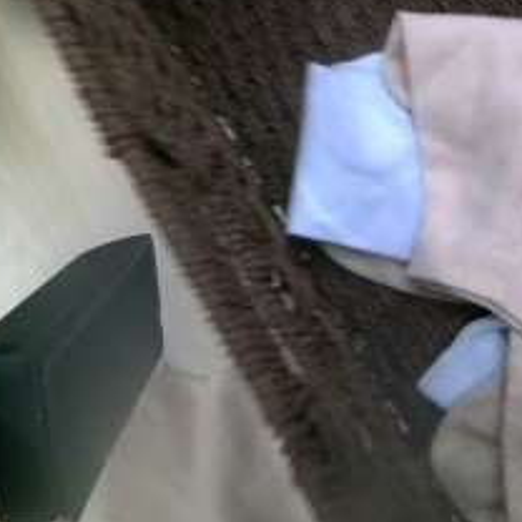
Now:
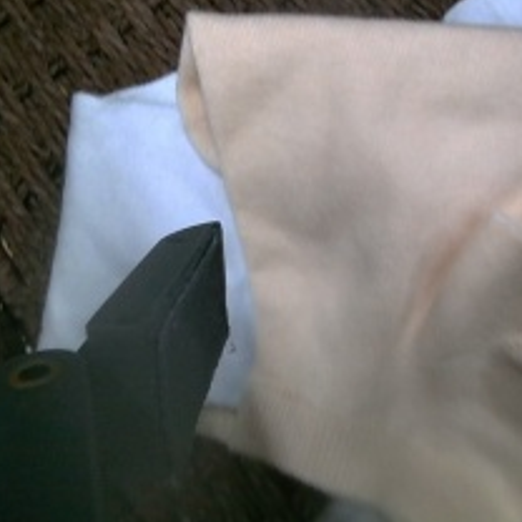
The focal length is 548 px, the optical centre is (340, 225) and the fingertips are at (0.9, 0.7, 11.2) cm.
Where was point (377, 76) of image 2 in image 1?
[514, 50]
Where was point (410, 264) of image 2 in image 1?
out of view
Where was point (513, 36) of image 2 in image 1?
out of view
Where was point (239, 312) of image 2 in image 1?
[414, 196]
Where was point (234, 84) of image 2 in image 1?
[426, 52]
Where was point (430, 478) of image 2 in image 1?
out of view
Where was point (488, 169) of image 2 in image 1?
out of view
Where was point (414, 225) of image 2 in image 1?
out of view
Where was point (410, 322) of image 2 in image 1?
out of view
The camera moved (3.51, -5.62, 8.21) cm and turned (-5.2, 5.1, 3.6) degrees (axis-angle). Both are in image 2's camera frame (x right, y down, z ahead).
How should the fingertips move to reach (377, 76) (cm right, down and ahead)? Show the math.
Match in image 1: (514, 50)
Lens distortion: small
Without the rotation = (514, 50) rotated by (5.2, -5.1, -3.6) degrees = (454, -11)
Disparity in y = -11 - 76 = -87 px
Pixels from centre = -11 - 225 = -236 px
Depth = (focal length × move down - pixels from centre × move ahead) / disparity = (548 × (-5.62) - (-236) × 8.21) / (-87) = (-3079.76 - (-1937.56)) / (-87) = -1142.2 / (-87) = 13.1 cm
Right of the camera = (x - centre x) × depth / focal length = (377 - 340) × 13.1 / 548 = 0.9 cm
Down from the camera = (y - centre y) × depth / focal length = (76 - 225) × 13.1 / 548 = -3.6 cm
Offset = (right, down, depth) - fingertips = (0.9, -3.6, 13.1) - (0.9, 0.7, 11.2) = (0.0, -4.3, 1.9) cm
Between the fingers? no
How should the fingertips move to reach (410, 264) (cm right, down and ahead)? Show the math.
Match in image 1: out of view, so can't triangulate
Depth ≈ 12.8 cm
Right of the camera = (x - centre x) × depth / focal length = (410 - 340) × 12.8 / 548 = 1.6 cm
Down from the camera = (y - centre y) × depth / focal length = (264 - 225) × 12.8 / 548 = 0.9 cm
Offset = (right, down, depth) - fingertips = (1.6, 0.9, 12.8) - (0.9, 0.7, 11.2) = (0.7, 0.2, 1.6) cm
Between the fingers? maybe
